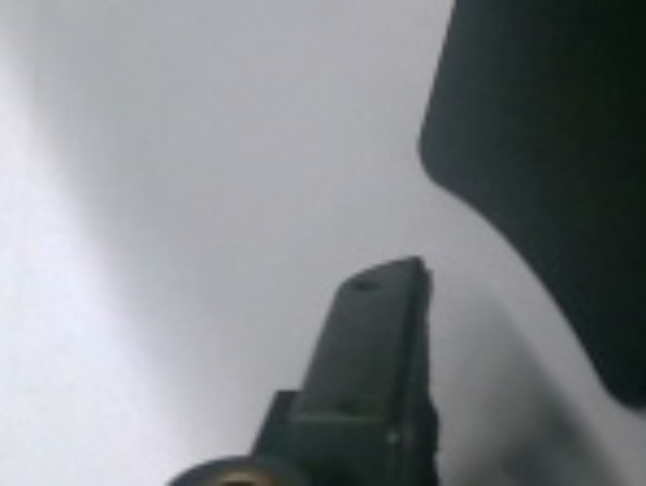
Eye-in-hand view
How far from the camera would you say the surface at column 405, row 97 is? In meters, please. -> 0.146
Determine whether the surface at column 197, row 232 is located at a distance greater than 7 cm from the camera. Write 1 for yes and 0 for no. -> 1
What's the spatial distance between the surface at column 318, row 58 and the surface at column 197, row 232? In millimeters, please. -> 35
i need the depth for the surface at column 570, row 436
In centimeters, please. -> 11.2
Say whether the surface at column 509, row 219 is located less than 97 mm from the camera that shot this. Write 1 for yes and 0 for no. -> 0
